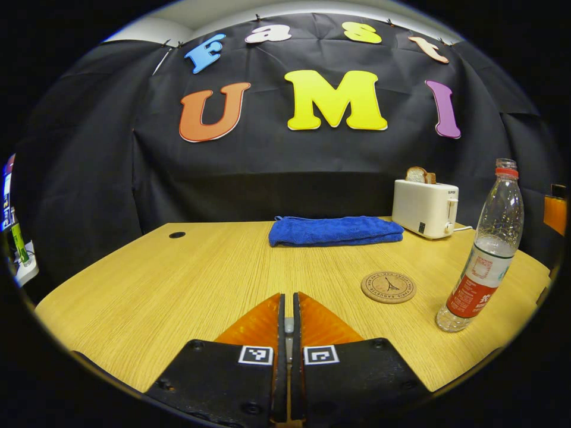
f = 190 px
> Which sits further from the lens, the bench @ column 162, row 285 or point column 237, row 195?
point column 237, row 195
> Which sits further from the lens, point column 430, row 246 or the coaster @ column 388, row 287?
point column 430, row 246
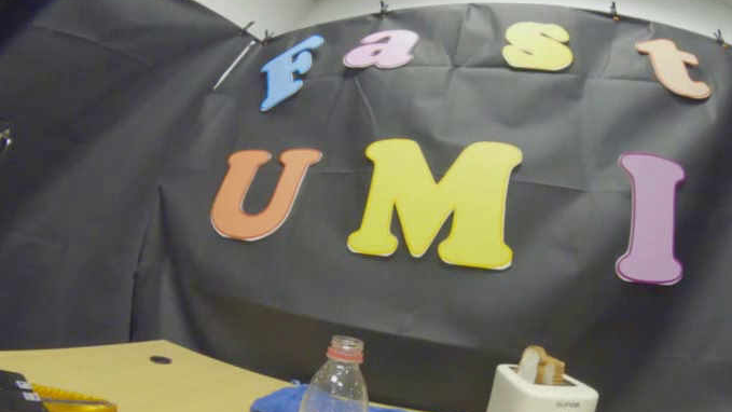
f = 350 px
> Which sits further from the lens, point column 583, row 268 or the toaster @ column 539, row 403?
point column 583, row 268
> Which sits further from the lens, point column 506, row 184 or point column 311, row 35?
point column 311, row 35
